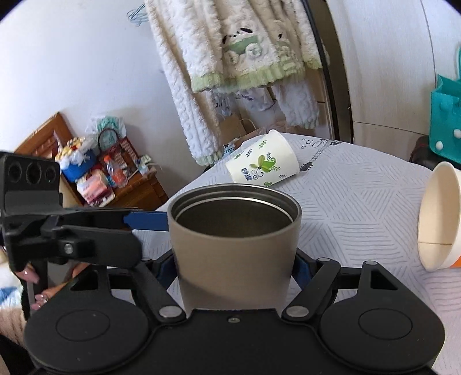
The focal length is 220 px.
Prompt: A rope from the camera is just long enough to reach the tan cup at (224, 270). Would it reach the white cup at (269, 160) too?
Response: no

Prompt: Assuming the tan cup at (224, 270) and the white cup at (269, 160) were identical in real size, which would cover more pixels, the tan cup at (224, 270) or the white cup at (269, 160)?
Response: the tan cup

